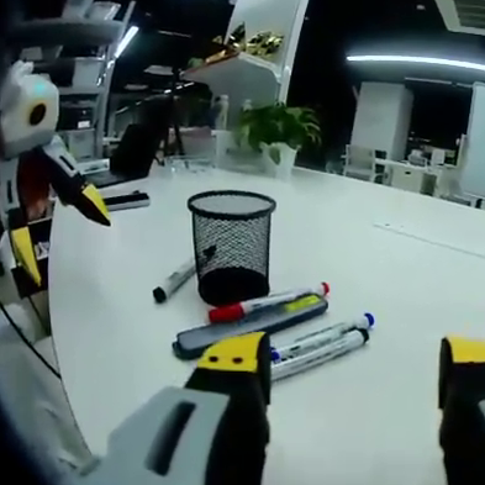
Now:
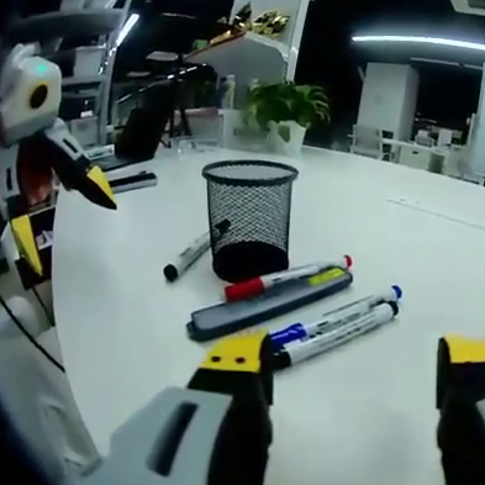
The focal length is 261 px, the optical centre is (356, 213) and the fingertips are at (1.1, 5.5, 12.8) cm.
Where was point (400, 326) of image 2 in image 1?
[371, 351]
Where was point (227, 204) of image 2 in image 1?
[211, 232]
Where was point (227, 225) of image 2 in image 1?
[213, 251]
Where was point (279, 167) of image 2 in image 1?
[260, 198]
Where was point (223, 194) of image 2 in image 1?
[206, 225]
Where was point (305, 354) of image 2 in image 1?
[276, 376]
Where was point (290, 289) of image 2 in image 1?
[268, 314]
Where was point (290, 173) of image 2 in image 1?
[269, 204]
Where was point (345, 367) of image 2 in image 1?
[315, 388]
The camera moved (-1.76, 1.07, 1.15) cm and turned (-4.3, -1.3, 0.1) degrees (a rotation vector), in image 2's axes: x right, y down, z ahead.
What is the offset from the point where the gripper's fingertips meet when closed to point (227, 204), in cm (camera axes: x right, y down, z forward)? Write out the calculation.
Same point in image 1: (211, 232)
Lens distortion: too large to triangulate
Estimated depth ≈ 18.6 cm
Right of the camera ≈ -10.0 cm
Down from the camera ≈ -0.7 cm
Offset = (right, down, depth) − fingertips = (-10.0, -0.7, 18.6) − (1.1, 5.5, 12.8) = (-11.1, -6.2, 5.8) cm
Between the fingers? no
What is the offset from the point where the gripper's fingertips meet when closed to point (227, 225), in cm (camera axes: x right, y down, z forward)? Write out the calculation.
Same point in image 1: (213, 251)
Lens distortion: too large to triangulate
Estimated depth ≈ 19.3 cm
Right of the camera ≈ -10.4 cm
Down from the camera ≈ 0.9 cm
Offset = (right, down, depth) − fingertips = (-10.4, 0.9, 19.3) − (1.1, 5.5, 12.8) = (-11.5, -4.6, 6.5) cm
Between the fingers? no
